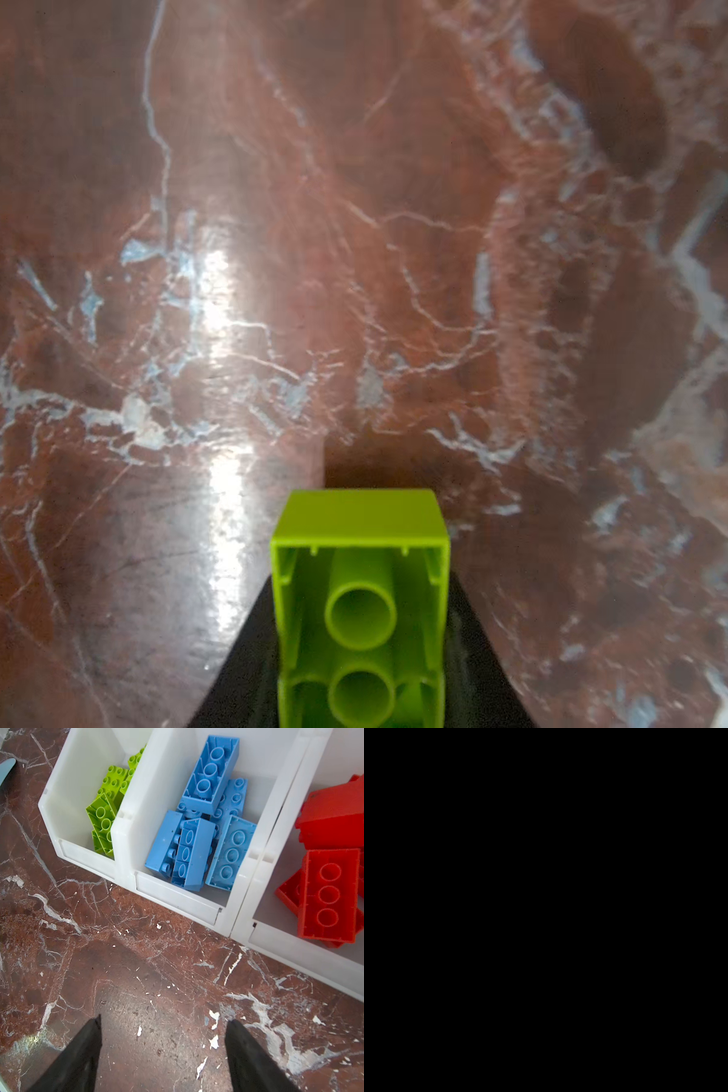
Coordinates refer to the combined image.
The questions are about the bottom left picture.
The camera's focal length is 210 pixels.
side-to-side offset of the containers located at [173, 896] from fingertips
In millimeters, please. Format: JSON Count right as positive. Answer: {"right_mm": 15}
Compute the distance along the gripper's forward axis from the finger tips to the containers located at [173, 896]. In millimeters, please. Format: JSON Answer: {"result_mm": 125}
